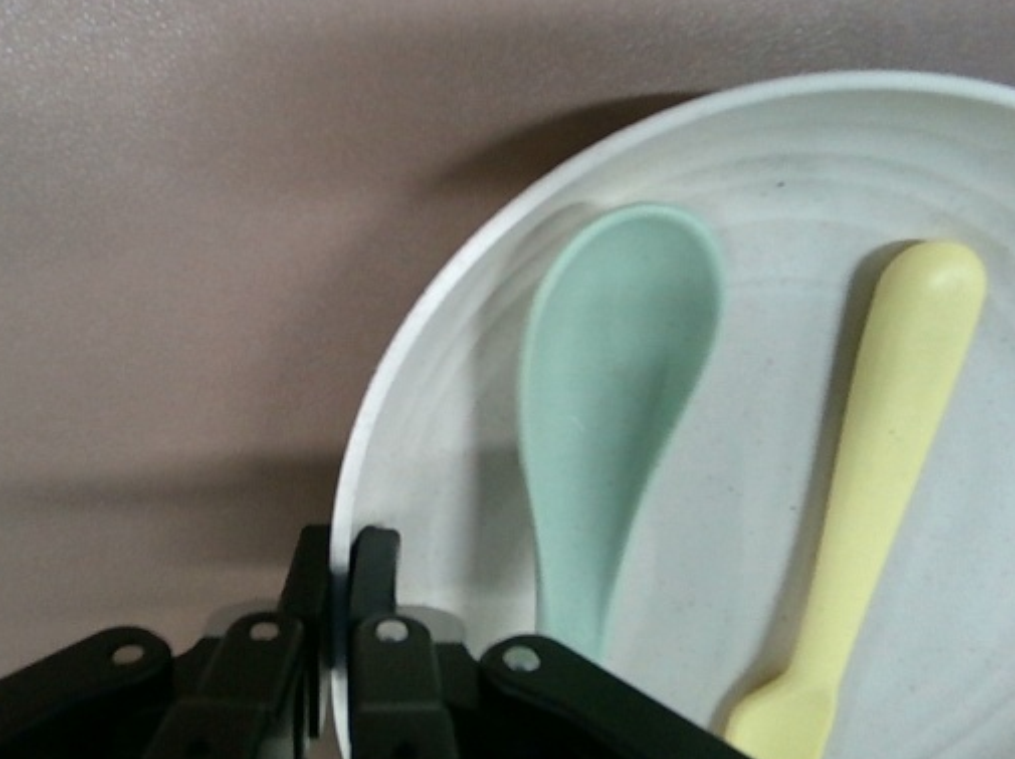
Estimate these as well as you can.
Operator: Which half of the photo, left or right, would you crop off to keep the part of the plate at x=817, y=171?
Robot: left
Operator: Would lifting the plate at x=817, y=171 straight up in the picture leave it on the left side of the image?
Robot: no
